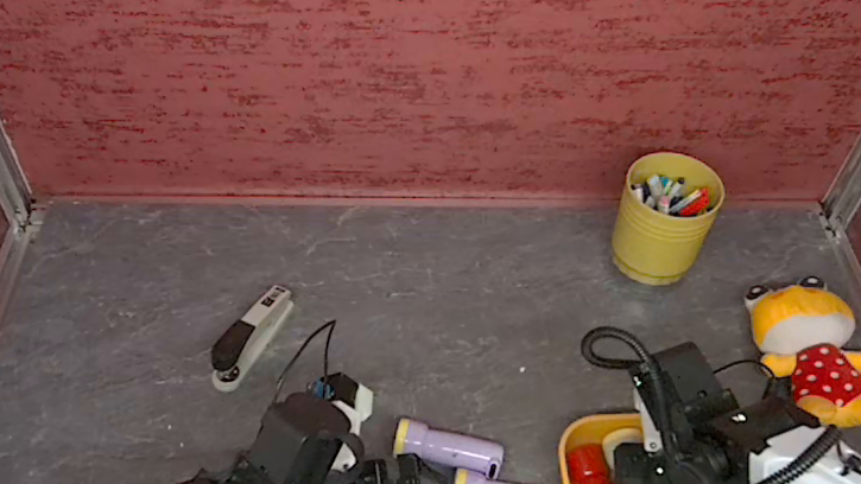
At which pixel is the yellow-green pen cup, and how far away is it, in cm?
(666, 209), 105.1 cm
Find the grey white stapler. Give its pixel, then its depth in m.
(268, 314), 1.059 m
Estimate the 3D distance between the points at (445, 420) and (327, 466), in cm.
35.0
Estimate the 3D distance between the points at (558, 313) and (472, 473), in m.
0.279
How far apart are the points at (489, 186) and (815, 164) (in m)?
0.457
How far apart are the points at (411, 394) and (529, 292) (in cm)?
22.4
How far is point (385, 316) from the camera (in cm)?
111.4
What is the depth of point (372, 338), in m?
1.088
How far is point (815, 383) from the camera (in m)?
0.985
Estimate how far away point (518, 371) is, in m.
1.056
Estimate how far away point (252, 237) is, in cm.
119.8
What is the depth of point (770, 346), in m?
1.042
